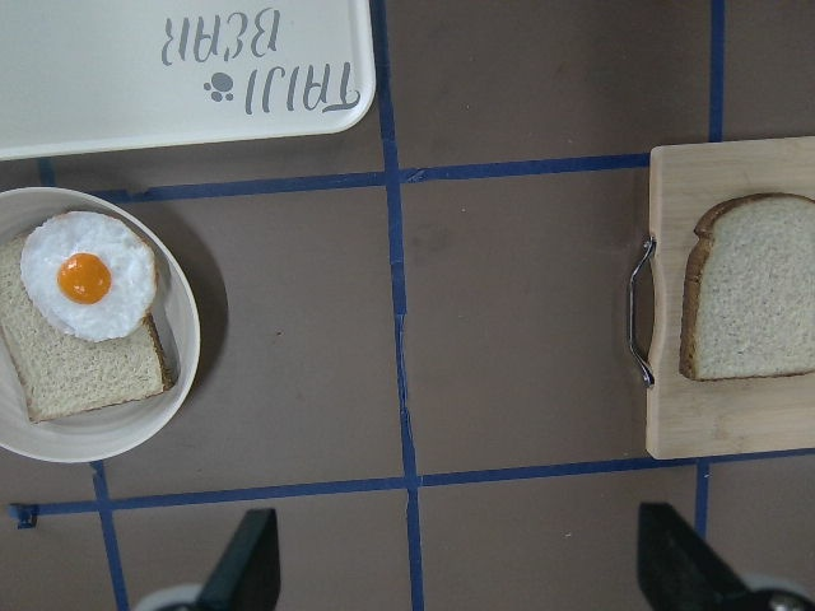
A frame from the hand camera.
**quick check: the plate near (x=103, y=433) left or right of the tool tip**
left

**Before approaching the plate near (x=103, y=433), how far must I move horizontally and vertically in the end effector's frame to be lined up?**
left by 9 inches; down by 3 inches

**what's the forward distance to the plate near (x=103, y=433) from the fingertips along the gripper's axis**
11 inches

